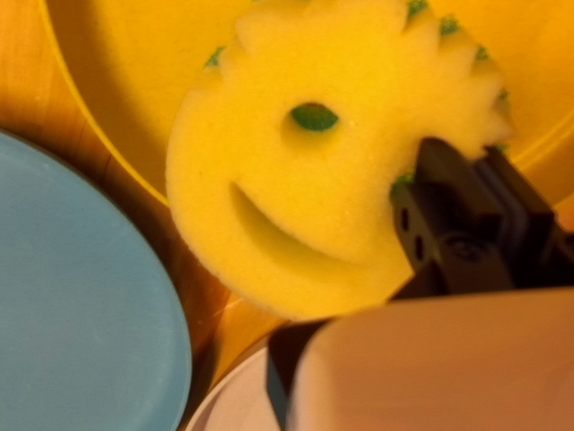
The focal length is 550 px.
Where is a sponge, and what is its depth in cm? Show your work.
Pixel: (329, 159)
Opposite edges: (226, 285), (418, 13)
Apparent span = √((418 − 226)² + (285 − 13)²) = 333 px
True span ≈ 9.1 cm
Distance from the camera = focal length × true span / apparent span = 550 × 9.1 / 333 = 15.0 cm
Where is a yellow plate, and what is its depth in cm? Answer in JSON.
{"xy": [570, 3], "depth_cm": 21.7}
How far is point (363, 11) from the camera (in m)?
0.131
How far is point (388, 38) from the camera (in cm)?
13.4
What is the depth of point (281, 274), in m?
0.164
